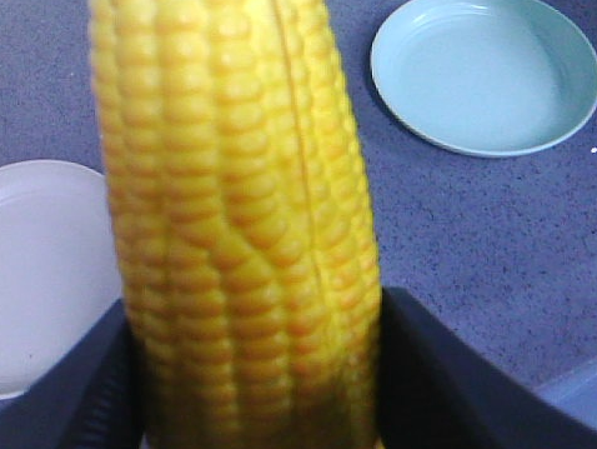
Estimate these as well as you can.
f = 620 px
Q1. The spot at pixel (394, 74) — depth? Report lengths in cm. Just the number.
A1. 55.5

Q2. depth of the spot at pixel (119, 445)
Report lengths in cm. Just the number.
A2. 9.2

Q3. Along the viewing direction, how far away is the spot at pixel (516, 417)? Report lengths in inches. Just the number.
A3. 3.1

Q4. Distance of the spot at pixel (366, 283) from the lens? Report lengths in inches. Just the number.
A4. 4.1

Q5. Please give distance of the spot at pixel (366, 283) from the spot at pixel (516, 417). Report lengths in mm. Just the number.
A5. 32

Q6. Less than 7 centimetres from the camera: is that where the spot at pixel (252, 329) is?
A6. No.

